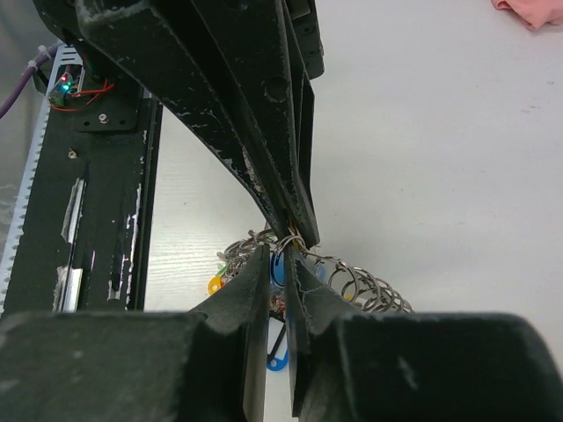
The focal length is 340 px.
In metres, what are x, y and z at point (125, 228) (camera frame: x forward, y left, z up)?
(0.348, 0.159, -0.016)

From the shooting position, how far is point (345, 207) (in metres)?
0.36

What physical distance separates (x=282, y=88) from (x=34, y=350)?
9.6cm

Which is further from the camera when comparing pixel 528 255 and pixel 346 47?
pixel 346 47

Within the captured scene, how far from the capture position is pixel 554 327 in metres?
0.32

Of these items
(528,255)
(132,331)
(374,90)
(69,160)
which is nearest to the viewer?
(132,331)

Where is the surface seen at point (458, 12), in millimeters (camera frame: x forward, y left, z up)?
(481, -251, 283)

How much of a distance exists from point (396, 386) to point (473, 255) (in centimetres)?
36.8

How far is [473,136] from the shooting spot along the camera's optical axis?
1.319 feet

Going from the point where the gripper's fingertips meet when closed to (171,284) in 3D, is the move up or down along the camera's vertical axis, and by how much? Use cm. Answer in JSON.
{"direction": "down", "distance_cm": 5.3}

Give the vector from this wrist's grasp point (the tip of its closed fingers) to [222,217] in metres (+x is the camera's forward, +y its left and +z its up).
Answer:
(0.207, 0.059, 0.011)

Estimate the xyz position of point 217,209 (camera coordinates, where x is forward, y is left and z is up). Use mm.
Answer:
(360, 66, 3)

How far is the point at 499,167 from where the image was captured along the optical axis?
387 mm

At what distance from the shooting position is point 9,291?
0.32 m

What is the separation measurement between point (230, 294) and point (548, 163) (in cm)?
44.6

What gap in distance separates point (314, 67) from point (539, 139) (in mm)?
382

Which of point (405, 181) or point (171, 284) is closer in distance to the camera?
point (171, 284)

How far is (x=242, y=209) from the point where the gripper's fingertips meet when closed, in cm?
21.5

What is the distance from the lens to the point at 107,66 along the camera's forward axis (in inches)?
15.25

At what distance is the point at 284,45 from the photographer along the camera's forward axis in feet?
0.32

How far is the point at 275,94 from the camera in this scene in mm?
110

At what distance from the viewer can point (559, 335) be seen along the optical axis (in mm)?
319

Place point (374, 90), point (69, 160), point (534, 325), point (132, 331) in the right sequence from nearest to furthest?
1. point (132, 331)
2. point (534, 325)
3. point (69, 160)
4. point (374, 90)

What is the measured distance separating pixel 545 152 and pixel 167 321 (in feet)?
1.61

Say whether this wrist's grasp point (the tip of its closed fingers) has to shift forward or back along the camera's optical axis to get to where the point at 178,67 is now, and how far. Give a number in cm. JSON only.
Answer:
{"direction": "back", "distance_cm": 5.2}

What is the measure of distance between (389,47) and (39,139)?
0.44 metres
